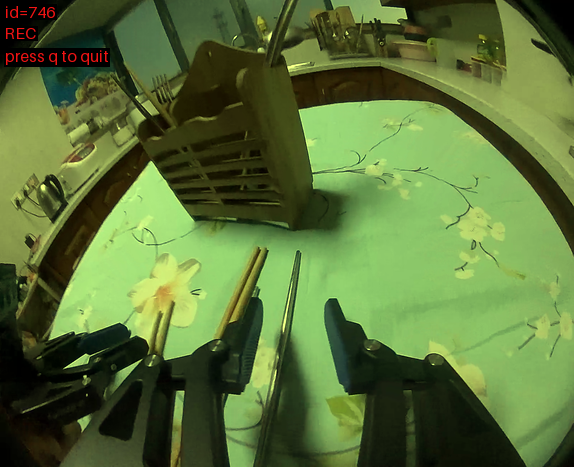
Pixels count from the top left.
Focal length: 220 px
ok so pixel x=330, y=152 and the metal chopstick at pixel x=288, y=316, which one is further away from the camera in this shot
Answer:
Pixel x=330, y=152
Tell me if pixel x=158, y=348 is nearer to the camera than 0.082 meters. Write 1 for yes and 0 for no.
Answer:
0
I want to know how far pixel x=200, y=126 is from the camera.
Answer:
Roughly 0.136 meters
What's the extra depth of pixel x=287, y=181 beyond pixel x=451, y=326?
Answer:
Roughly 0.065 meters
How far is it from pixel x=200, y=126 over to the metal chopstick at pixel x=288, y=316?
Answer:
Roughly 0.152 meters
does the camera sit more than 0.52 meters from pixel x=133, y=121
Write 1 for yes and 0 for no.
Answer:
1
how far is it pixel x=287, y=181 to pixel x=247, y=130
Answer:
Roughly 0.055 meters
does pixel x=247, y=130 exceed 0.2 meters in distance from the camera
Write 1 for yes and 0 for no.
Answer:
0
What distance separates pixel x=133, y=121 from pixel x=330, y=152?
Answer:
Roughly 1.843 meters
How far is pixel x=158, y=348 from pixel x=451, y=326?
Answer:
Roughly 0.223 meters
